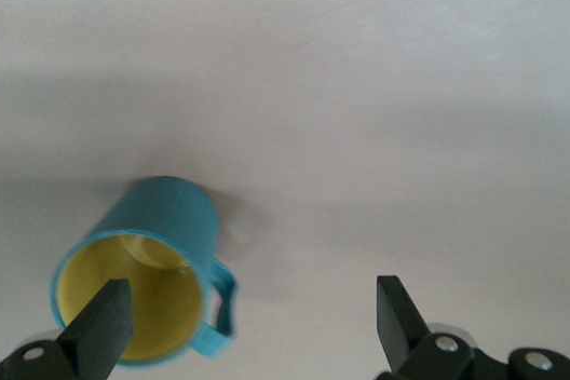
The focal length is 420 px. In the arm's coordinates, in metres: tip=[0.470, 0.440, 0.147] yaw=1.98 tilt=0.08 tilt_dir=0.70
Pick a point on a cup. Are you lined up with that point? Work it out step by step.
Cup: pixel (154, 228)
Going straight down, the gripper lands at: (260, 176)
Error right in the image ≈ -0.055 m
Error up in the image ≈ -0.003 m
Image right, in the arm's axes = (cos(yaw), sin(yaw)) = (cos(1.98), sin(1.98)) = (-0.398, 0.917)
Image up, in the arm's axes = (-sin(yaw), cos(yaw)) = (-0.917, -0.398)
Move = error right × image right + error up × image up = -0.055 × (-0.398, 0.917) + (-0.003) × (-0.917, -0.398) = (0.025, -0.049) m
Goal = tip + move = (0.470, 0.440) + (0.025, -0.049) = (0.495, 0.391) m
Distance to move = √(0.025² + (-0.049)²) = 0.055 m
Lined up (within 0.02 m)? 0.055 ≥ 0.02, so no
